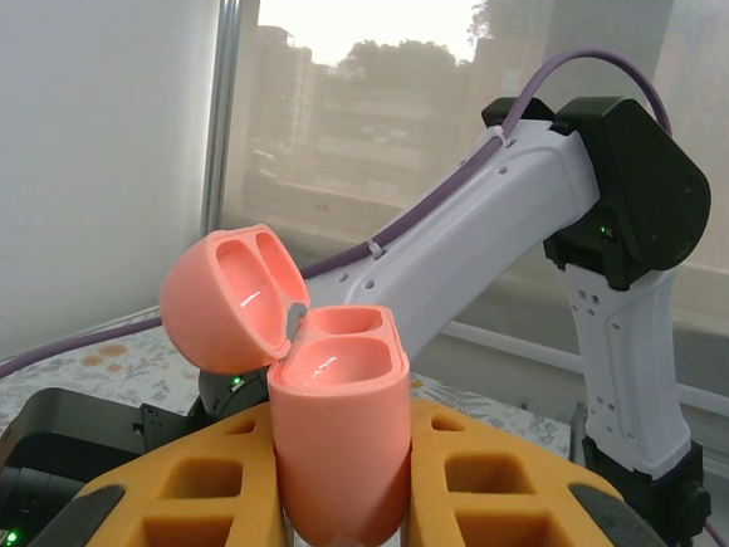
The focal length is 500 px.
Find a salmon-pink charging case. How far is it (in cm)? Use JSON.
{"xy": [331, 499], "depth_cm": 6.7}
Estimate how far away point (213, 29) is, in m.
0.945
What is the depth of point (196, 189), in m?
1.010
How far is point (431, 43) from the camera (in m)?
0.834
